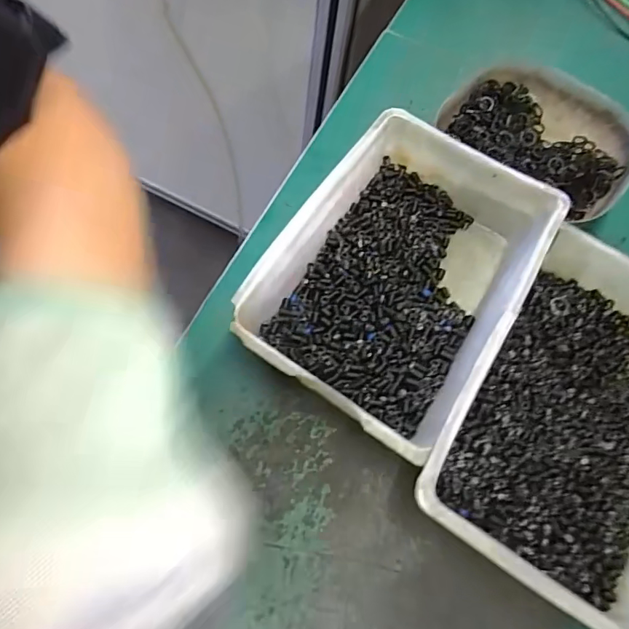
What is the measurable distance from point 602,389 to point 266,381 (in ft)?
0.709

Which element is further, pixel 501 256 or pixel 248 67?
pixel 248 67

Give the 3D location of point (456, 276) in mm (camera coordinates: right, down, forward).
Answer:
(102, -28, 354)

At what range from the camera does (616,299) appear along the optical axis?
32.5cm

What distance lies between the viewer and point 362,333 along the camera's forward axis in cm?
31.9

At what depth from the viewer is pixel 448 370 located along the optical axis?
1.012ft

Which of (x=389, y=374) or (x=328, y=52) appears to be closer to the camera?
(x=389, y=374)

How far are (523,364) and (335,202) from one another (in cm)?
15.8

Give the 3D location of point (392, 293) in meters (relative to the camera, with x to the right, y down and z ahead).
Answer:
(0.053, -0.014, 0.331)

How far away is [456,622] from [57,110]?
336 millimetres

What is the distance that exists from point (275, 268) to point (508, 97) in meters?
0.266

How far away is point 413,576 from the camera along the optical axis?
0.897 feet

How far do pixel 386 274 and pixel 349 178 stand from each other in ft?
0.226

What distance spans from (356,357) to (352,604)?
0.138m

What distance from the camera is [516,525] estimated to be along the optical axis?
0.892 feet

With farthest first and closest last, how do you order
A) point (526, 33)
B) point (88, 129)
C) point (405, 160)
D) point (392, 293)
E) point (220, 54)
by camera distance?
point (220, 54) > point (526, 33) > point (405, 160) > point (392, 293) > point (88, 129)

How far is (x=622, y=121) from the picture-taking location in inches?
15.14

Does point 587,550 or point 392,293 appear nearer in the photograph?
point 587,550

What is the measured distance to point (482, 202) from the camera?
35.5cm

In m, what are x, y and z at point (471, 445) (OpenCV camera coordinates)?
(0.091, 0.075, 0.284)

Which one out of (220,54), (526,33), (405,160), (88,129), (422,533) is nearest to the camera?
(88,129)

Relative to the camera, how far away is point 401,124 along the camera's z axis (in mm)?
346

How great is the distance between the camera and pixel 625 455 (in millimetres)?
299
